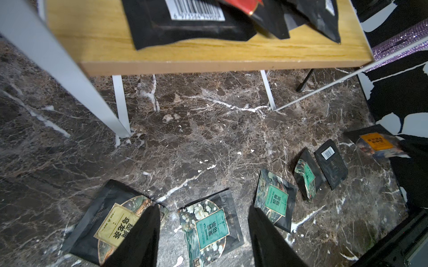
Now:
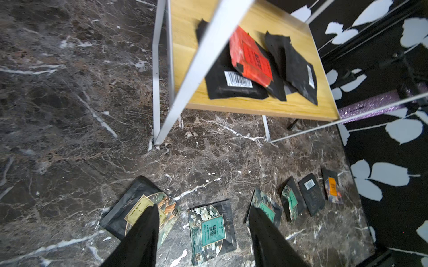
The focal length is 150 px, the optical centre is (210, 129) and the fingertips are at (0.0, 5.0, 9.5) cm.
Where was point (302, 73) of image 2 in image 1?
out of view
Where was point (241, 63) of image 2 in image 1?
out of view
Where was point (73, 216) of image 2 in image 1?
[25, 245]
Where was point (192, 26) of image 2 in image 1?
out of view
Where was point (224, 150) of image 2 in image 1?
[217, 129]
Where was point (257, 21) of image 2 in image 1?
out of view
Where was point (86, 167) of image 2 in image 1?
[33, 182]
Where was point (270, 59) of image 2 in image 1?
out of view
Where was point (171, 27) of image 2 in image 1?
out of view
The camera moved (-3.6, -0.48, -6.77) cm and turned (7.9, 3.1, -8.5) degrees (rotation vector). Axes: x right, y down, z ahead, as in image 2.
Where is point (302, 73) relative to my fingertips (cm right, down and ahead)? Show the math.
Same point in image 1: out of view, so can't triangulate
Estimated depth ~ 21.5 cm
Right of the camera ~ 13.3 cm
Down from the camera ~ -7.5 cm
Offset = (right, down, depth) - fingertips = (13.3, -7.5, 21.5) - (0.0, 5.0, 9.5) = (13.3, -12.5, 12.0) cm
Would closing now pinch that exact spot? no
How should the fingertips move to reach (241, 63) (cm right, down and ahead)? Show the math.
Same point in image 1: out of view, so can't triangulate
Estimated depth ~ 15.6 cm
Right of the camera ~ 3.2 cm
Down from the camera ~ -6.5 cm
Offset = (right, down, depth) - fingertips = (3.2, -6.5, 15.6) - (0.0, 5.0, 9.5) = (3.2, -11.5, 6.1) cm
Would closing now pinch that exact spot? no
